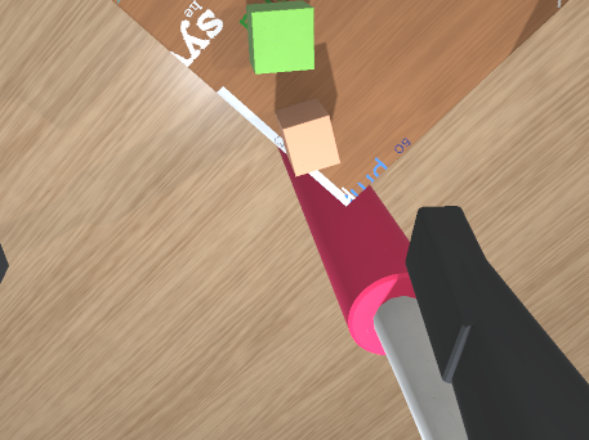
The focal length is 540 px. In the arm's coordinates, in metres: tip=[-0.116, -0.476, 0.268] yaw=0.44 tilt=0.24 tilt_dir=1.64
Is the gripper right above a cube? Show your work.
Cube: at (281, 36)
Spot straight below the gripper: (197, 32)
Error right in the picture ≈ 0.052 m
Error up in the picture ≈ 0.003 m
Picture right, in the arm's axes = (cos(yaw), sin(yaw)) = (cos(0.44), sin(0.44)) = (0.905, 0.426)
Picture up, in the arm's axes = (-sin(yaw), cos(yaw)) = (-0.426, 0.905)
Move = error right * picture right + error up * picture up = 0.052 * (0.905, 0.426) + 0.003 * (-0.426, 0.905) = (0.046, 0.025) m
New position = tip + move = (-0.116, -0.476) + (0.046, 0.025) = (-0.070, -0.451) m
Distance to move = sqrt(0.046^2 + 0.025^2) = 0.052 m
Lined up (within 0.02 m)? 0.052 >= 0.02, so no
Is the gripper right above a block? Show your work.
Block: at (307, 137)
Spot straight below the gripper: (197, 32)
Error right in the picture ≈ 0.071 m
Error up in the picture ≈ -0.065 m
Picture right, in the arm's axes = (cos(yaw), sin(yaw)) = (cos(0.44), sin(0.44)) = (0.905, 0.426)
Picture up, in the arm's axes = (-sin(yaw), cos(yaw)) = (-0.426, 0.905)
Move = error right * picture right + error up * picture up = 0.071 * (0.905, 0.426) + (-0.065) * (-0.426, 0.905) = (0.092, -0.029) m
New position = tip + move = (-0.116, -0.476) + (0.092, -0.029) = (-0.024, -0.505) m
Distance to move = sqrt(0.092^2 + (-0.029)^2) = 0.096 m
Lined up (within 0.02 m)? 0.096 >= 0.02, so no
